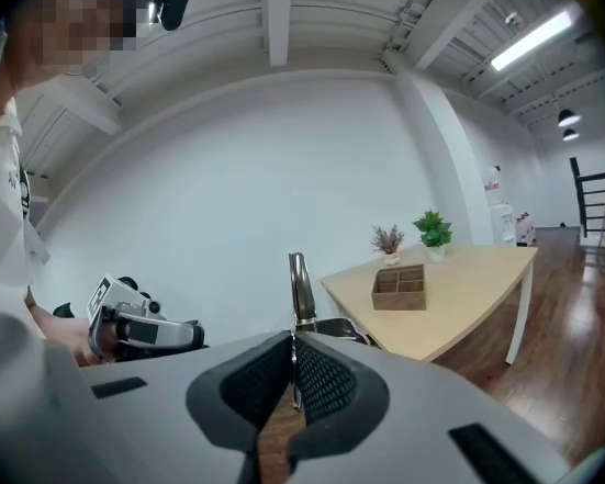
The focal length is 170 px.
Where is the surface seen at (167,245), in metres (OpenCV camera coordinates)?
(-1.109, 0.018, 1.133)

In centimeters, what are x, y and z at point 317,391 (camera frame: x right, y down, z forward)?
(1.0, 8.8, 7.7)

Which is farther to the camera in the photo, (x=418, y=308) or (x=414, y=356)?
(x=418, y=308)

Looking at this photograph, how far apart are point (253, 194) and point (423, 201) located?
5.161 feet

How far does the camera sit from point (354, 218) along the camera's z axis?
4.313 ft

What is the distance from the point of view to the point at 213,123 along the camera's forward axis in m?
1.181

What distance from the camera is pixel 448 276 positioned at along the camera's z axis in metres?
0.611

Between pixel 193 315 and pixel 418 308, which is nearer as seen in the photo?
pixel 418 308

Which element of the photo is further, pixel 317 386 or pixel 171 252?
pixel 171 252

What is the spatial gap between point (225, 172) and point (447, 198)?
2097 millimetres

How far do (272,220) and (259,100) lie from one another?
3.729ft

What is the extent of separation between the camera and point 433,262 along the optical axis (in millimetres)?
822

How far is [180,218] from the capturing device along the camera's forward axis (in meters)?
1.150

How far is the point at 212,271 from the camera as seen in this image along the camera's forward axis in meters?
1.176

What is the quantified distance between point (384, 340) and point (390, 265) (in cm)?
75.0

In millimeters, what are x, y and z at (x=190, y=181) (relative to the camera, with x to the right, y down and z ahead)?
(-910, -504, 1162)

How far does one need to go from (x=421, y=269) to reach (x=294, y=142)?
1.279 m

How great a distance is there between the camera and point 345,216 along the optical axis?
4.282 feet

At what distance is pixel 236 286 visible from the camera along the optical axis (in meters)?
1.196

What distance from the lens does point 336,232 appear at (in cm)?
129.4

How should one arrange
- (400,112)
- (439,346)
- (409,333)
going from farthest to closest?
(400,112)
(409,333)
(439,346)

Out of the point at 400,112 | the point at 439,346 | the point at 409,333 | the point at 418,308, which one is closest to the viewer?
the point at 439,346

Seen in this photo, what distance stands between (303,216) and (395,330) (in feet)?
3.254
